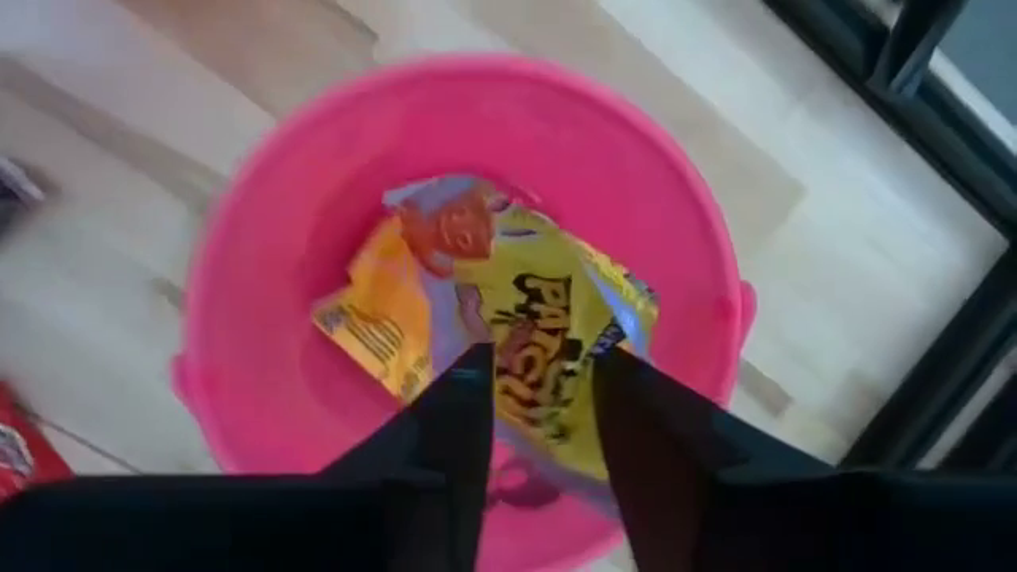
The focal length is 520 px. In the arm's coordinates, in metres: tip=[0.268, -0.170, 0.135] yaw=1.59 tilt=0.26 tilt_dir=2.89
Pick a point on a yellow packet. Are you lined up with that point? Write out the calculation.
Yellow packet: at (517, 343)
Spot straight below the gripper: (556, 371)
Gap right in the picture ≈ -0.008 m
Gap up in the picture ≈ 0.006 m
Picture right, in the arm's axes = (cos(yaw), sin(yaw)) = (cos(1.59), sin(1.59)) = (-0.019, 1.000)
Picture up, in the arm's axes = (-sin(yaw), cos(yaw)) = (-1.000, -0.019)
Move = gap right * picture right + gap up * picture up = -0.008 * (-0.019, 1.000) + 0.006 * (-1.000, -0.019) = (-0.006, -0.008) m
New position = tip + move = (0.268, -0.170) + (-0.006, -0.008) = (0.262, -0.178) m
Length of the move = sqrt((-0.006)^2 + (-0.008)^2) = 0.010 m
Lined up (within 0.02 m)? 0.010 < 0.02, so yes
